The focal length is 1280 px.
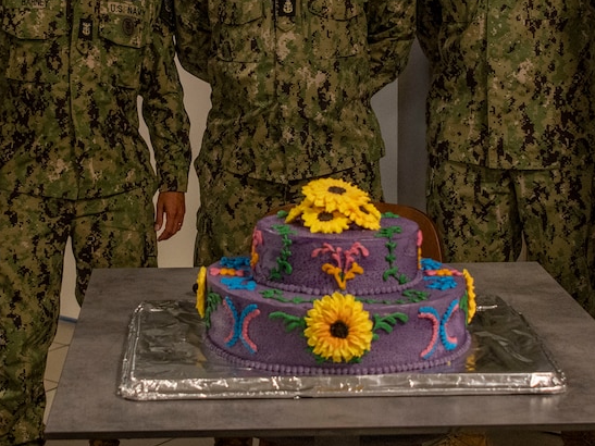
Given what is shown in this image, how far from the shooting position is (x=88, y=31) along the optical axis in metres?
3.66

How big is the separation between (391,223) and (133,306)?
0.63 m

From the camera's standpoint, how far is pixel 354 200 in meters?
2.57

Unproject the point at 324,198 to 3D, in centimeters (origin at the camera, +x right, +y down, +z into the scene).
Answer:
(5, -5, 257)

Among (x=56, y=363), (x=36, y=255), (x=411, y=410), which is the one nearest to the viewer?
(x=411, y=410)

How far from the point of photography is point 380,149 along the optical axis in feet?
12.8

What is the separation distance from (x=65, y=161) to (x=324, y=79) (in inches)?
31.3

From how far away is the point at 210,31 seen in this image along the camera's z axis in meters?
3.90

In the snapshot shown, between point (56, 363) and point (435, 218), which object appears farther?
point (56, 363)

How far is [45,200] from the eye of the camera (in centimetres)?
368

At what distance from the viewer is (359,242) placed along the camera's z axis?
8.10ft

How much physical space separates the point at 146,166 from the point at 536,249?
1.21 m

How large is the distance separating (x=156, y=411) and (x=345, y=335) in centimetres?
40

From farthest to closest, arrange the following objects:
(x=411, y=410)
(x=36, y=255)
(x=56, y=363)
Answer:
1. (x=56, y=363)
2. (x=36, y=255)
3. (x=411, y=410)

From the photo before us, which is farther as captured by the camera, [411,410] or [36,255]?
[36,255]

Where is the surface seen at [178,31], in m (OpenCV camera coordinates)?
(-0.37, -0.59, 3.92)

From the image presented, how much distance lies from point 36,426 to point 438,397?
1.89m

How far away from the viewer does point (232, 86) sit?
3.81 m

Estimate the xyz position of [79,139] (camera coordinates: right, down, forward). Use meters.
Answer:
(-0.63, -0.24, 3.67)

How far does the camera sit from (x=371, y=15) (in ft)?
12.8

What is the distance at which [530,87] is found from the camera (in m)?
3.80

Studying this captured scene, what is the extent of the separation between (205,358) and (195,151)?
3059mm

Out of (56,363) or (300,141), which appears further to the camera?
(56,363)
